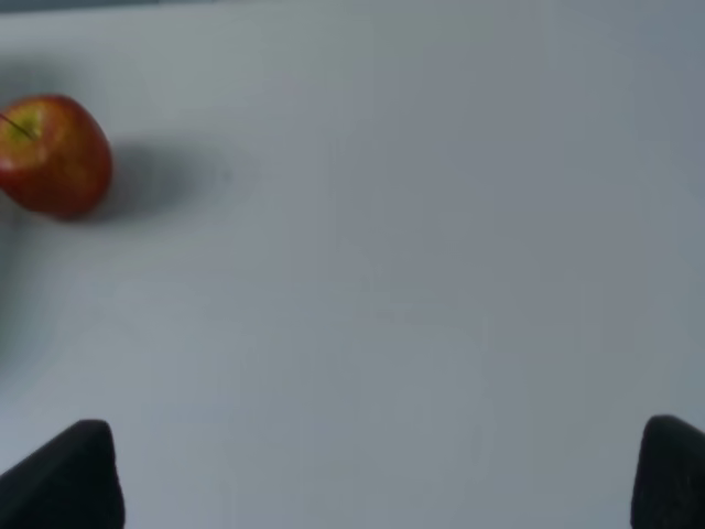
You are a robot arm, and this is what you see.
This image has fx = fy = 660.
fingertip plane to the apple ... 346 millimetres
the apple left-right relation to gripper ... left
